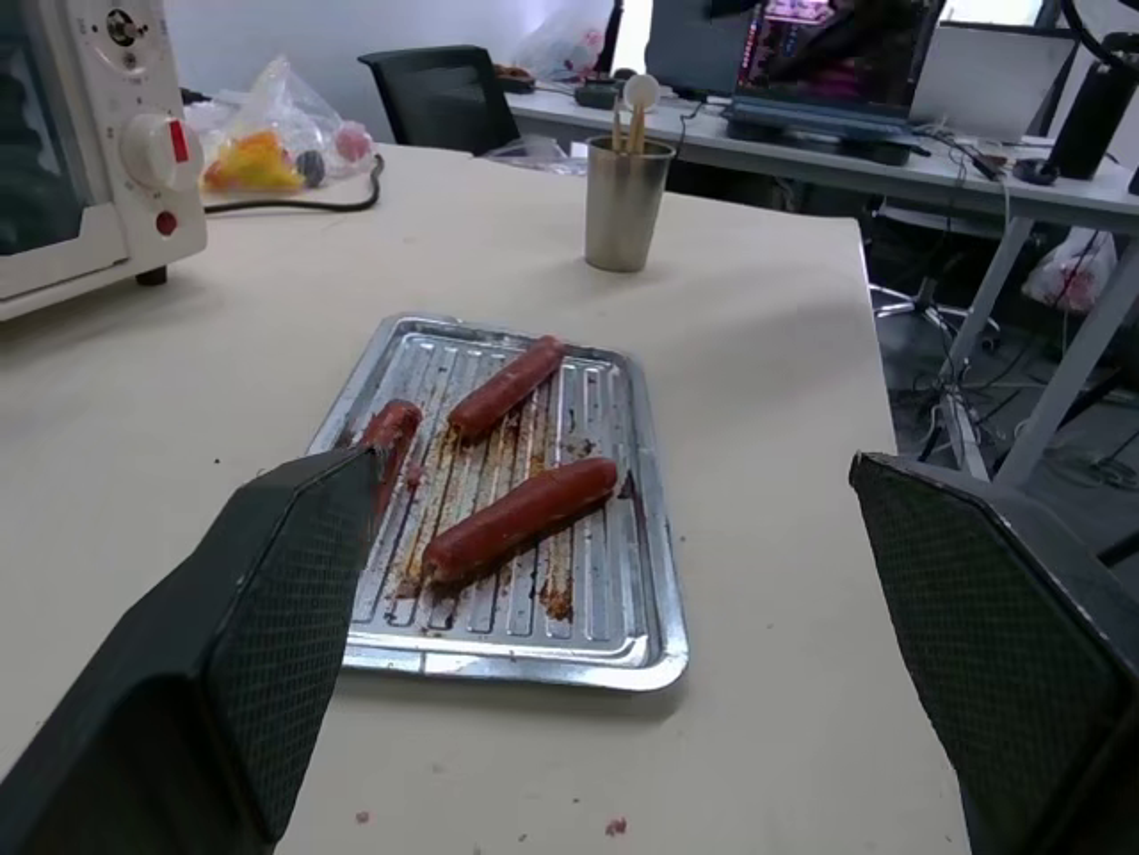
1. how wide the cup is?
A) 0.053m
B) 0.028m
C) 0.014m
A
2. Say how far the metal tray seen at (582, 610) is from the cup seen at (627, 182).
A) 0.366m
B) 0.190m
A
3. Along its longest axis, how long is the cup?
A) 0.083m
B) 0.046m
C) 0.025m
A
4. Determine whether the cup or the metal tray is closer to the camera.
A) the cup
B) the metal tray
B
